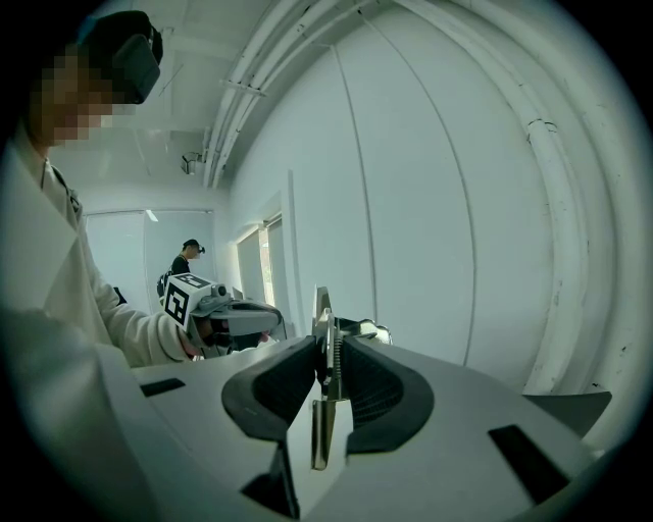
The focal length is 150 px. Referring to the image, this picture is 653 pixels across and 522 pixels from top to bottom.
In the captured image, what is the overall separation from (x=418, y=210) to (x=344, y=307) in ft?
1.49

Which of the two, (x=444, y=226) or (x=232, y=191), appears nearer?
(x=444, y=226)

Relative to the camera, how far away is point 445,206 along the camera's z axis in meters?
0.34

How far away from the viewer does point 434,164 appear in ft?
1.13

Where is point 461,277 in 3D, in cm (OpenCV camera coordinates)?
(34.9, 4.7, 32.8)

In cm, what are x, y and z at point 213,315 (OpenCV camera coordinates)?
(-16.5, 8.1, 18.5)

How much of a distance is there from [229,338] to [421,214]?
21.29 inches

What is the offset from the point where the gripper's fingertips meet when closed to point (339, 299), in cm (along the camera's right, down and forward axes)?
(5.3, 11.6, 53.6)

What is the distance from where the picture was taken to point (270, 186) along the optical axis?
105.2cm

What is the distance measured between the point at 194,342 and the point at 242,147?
2590mm

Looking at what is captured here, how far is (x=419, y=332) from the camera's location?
41.0 cm

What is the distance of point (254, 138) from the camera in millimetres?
1384

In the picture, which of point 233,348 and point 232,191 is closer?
point 233,348

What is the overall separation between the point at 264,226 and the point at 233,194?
120.5 cm

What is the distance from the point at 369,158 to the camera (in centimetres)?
48.6

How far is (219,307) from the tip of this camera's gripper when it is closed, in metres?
0.20

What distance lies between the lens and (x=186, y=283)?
185mm

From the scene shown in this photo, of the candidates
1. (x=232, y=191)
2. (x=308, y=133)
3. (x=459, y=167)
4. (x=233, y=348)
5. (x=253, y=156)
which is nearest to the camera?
(x=233, y=348)

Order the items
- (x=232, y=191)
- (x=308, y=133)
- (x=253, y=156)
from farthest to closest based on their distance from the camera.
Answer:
(x=232, y=191)
(x=253, y=156)
(x=308, y=133)

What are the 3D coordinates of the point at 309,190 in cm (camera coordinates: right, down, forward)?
(-9.4, -35.1, 73.2)

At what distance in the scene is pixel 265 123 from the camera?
1165 millimetres

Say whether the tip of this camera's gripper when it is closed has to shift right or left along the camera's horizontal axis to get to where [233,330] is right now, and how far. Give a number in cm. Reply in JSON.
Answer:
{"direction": "left", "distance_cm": 13.0}

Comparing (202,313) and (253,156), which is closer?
(202,313)

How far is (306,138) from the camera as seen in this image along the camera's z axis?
728 millimetres

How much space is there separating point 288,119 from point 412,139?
97.7 cm

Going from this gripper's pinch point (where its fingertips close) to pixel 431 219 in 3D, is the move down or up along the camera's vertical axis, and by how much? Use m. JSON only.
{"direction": "up", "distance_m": 0.165}

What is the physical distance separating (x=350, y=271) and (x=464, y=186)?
1.513ft
